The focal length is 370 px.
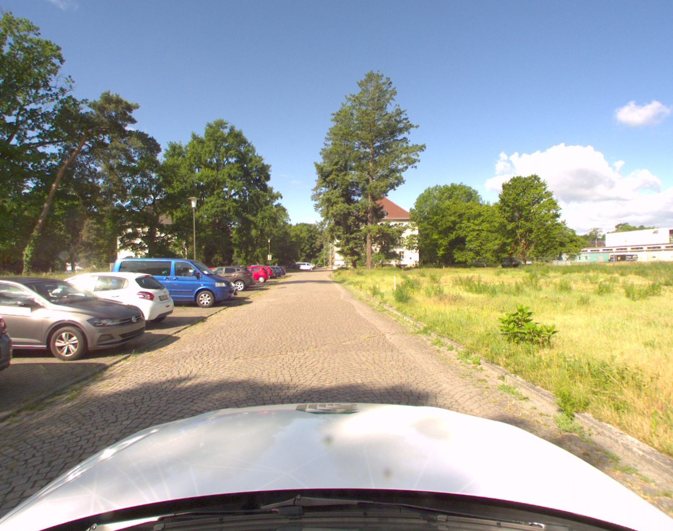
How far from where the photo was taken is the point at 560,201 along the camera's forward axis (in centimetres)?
4420

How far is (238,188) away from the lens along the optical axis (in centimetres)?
6037

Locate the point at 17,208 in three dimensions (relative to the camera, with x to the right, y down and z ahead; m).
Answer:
(-29.62, -5.23, 33.57)

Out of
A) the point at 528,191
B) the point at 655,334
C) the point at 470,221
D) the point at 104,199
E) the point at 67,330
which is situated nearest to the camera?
the point at 67,330

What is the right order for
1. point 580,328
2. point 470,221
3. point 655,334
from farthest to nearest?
point 470,221, point 580,328, point 655,334

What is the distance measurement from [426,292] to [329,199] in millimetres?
42324

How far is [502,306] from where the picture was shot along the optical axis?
1099 centimetres

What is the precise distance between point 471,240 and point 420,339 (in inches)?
2017

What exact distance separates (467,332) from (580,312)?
535 centimetres

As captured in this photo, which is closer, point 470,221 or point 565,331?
point 565,331

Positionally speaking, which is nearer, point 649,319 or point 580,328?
point 580,328

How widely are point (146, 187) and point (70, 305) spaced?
52.0 meters

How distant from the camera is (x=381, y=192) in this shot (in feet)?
184

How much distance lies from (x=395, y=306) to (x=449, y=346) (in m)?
5.50

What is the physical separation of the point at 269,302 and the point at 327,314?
5032mm

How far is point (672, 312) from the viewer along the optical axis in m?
9.64

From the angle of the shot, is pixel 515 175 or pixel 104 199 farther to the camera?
pixel 515 175

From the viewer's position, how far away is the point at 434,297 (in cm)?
1292

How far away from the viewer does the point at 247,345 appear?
23.7 feet

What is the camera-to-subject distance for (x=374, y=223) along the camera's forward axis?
59.0 m

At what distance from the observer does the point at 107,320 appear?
6.83 meters

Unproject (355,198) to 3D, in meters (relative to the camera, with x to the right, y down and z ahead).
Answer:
(3.00, -10.87, 61.99)

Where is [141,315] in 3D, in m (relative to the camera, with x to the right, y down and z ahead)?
(-4.13, 1.05, 7.74)
